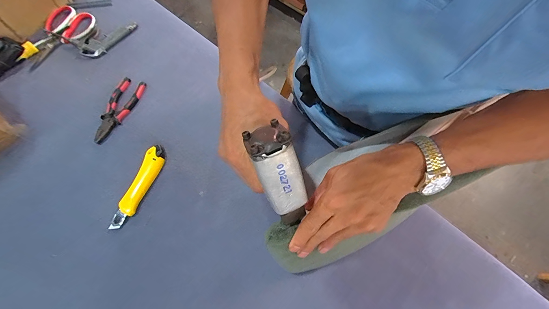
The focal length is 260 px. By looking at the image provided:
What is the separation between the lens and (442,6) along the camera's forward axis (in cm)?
20.0

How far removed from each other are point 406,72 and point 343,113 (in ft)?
0.48

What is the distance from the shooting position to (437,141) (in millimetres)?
274

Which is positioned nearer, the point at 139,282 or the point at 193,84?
the point at 139,282

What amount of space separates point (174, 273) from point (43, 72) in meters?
0.53

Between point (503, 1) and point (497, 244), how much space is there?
148.3 cm

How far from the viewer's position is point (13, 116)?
0.50m

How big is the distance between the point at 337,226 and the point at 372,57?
190 millimetres

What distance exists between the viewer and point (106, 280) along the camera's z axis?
43.2 cm

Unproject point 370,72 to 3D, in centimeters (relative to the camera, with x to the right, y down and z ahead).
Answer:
(11.2, -9.5, 29.7)

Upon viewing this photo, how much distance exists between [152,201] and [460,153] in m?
0.48

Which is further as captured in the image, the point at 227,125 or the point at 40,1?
the point at 40,1

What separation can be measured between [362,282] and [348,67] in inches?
14.34

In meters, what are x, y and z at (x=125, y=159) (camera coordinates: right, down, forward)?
(-0.288, 0.010, 0.494)

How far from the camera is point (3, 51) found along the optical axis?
0.53 metres

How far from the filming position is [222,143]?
0.940ft

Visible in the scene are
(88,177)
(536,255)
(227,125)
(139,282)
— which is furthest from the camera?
(536,255)

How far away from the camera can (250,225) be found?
1.549 ft

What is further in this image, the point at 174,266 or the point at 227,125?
the point at 174,266

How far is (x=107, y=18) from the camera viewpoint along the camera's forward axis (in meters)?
0.62

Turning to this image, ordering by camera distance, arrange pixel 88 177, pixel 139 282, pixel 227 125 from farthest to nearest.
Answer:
pixel 88 177, pixel 139 282, pixel 227 125

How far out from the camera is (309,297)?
44.7 centimetres

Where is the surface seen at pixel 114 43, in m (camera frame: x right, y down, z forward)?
(-0.371, -0.257, 0.592)
